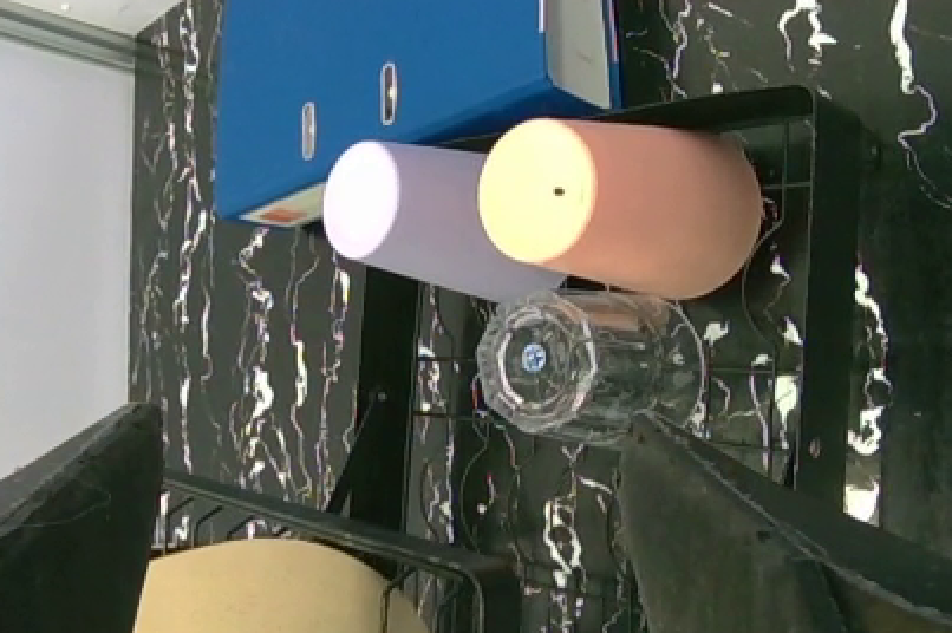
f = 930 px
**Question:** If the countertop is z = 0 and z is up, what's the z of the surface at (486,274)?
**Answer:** 8.8 cm.

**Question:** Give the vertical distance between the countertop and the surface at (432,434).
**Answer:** 0.0 cm.

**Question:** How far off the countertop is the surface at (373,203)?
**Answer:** 15.6 cm.

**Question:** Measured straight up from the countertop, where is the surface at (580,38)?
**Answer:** 4.1 cm.

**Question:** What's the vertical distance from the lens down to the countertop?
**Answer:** 45.4 cm.

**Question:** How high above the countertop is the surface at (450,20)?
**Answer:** 7.4 cm.

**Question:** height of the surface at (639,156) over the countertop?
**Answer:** 12.5 cm.

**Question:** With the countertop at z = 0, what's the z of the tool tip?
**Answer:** 35.2 cm.

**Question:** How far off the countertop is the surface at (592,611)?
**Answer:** 0.0 cm.

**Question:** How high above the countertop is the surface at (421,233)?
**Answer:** 13.7 cm.

